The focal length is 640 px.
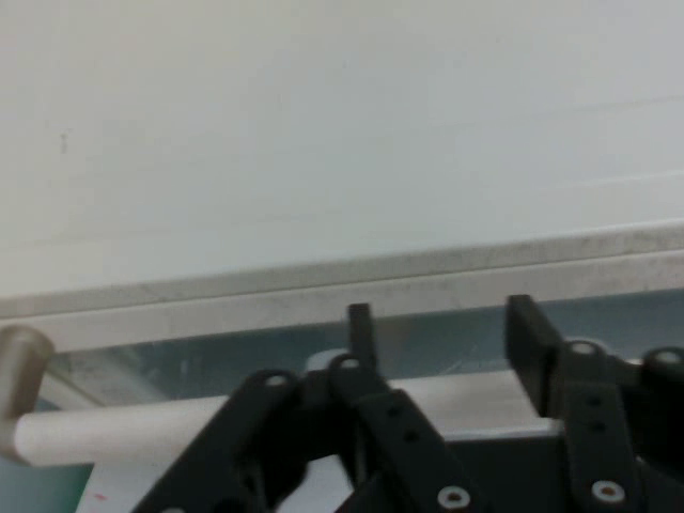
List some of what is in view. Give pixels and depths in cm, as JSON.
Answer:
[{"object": "handle", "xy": [119, 432], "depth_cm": 22.7}]

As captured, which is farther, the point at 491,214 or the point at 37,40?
the point at 37,40

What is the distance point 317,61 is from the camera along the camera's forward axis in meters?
0.279

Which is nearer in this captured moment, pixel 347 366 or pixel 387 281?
pixel 347 366

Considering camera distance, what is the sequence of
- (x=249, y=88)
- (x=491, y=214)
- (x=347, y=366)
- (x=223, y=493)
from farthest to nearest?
(x=249, y=88)
(x=491, y=214)
(x=347, y=366)
(x=223, y=493)

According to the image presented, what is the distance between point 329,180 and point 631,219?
10.7 centimetres

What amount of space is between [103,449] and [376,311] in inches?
4.39

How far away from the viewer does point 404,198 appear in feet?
0.778

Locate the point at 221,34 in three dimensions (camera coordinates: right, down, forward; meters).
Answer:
(-0.055, -0.101, 0.295)

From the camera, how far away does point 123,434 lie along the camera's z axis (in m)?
0.227

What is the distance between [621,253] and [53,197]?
0.217 m

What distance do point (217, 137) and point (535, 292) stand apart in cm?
14.1

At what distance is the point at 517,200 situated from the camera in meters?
0.230

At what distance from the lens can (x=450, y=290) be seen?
0.809 feet

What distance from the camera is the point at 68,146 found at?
0.272 m

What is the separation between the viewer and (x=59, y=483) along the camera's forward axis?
562mm

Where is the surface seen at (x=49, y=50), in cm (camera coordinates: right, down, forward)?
(-13.7, -9.6, 30.6)

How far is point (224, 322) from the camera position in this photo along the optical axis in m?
0.260
